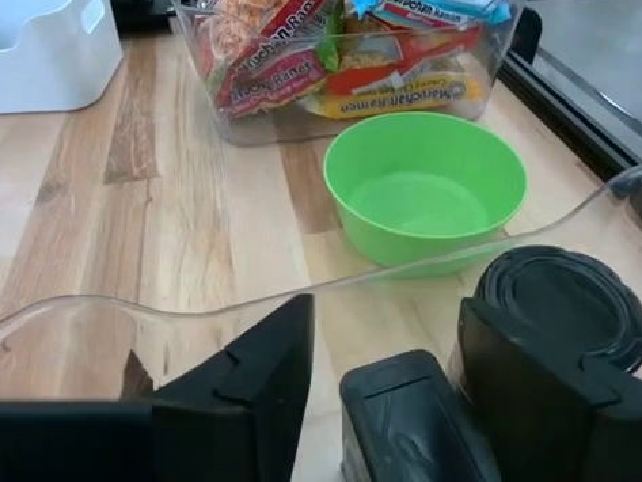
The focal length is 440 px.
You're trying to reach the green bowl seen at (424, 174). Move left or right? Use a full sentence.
Relative to the gripper, the green bowl seen at (424, 174) is on the right.
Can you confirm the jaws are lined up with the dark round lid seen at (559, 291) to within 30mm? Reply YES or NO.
NO
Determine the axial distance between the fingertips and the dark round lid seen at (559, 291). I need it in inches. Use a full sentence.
Looking down the gripper's axis, the fingertips are behind the dark round lid seen at (559, 291) by 0.5in.
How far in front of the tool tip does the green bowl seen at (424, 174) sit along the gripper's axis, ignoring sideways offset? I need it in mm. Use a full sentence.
Along where the gripper points, the separation between its tips and the green bowl seen at (424, 174) is 215mm.
